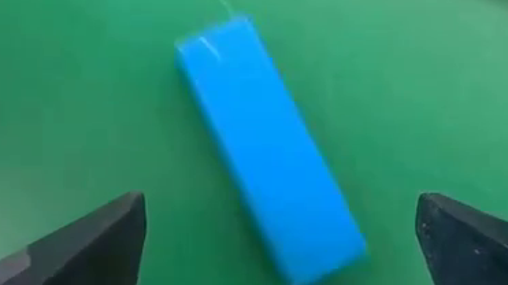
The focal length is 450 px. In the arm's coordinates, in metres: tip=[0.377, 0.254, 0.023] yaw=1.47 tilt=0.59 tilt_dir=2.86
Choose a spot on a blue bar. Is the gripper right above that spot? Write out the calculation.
Blue bar: pixel (269, 167)
Spot straight below the gripper: (281, 211)
Offset right in the image ≈ -0.003 m
Offset up in the image ≈ 0.011 m
Image right, in the arm's axes = (cos(yaw), sin(yaw)) = (cos(1.47), sin(1.47)) = (0.101, 0.995)
Image up, in the arm's axes = (-sin(yaw), cos(yaw)) = (-0.995, 0.101)
Move = offset right * image right + offset up * image up = -0.003 * (0.101, 0.995) + 0.011 * (-0.995, 0.101) = (-0.011, -0.002) m
New position = tip + move = (0.377, 0.254) + (-0.011, -0.002) = (0.366, 0.252) m
Length of the move = sqrt((-0.011)^2 + (-0.002)^2) = 0.011 m
Lined up (within 0.02 m)? 0.011 < 0.02, so yes
